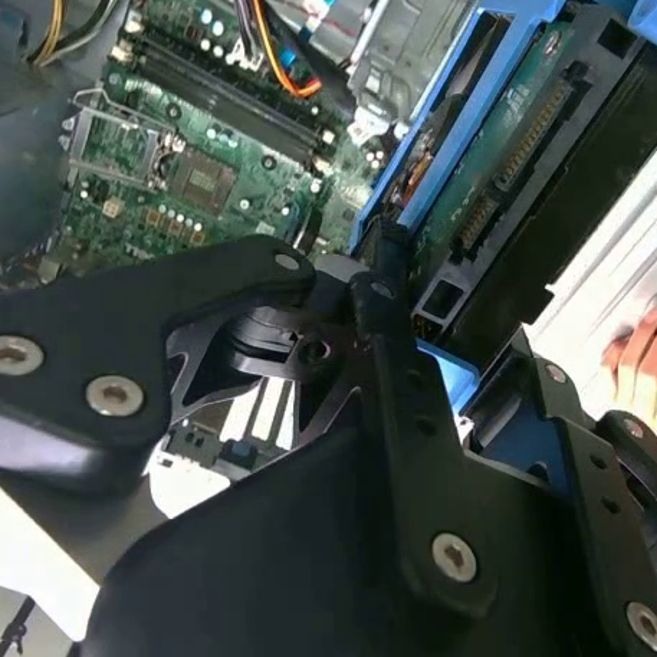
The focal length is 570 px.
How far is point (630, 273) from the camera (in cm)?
49.3
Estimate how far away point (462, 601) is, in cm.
6.1
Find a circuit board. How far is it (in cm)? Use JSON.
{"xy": [170, 176], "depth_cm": 43.1}
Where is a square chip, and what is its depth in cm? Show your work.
Position in the image: (203, 178)
Endpoints: (177, 169), (227, 194)
Apparent size = √((227 - 177)² + (194 - 169)²) = 56 px
Physical size ≈ 4.1 cm
Depth = focal length × physical size / apparent size = 570 × 4.1 / 56 = 41.7 cm
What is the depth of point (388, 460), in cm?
7.5
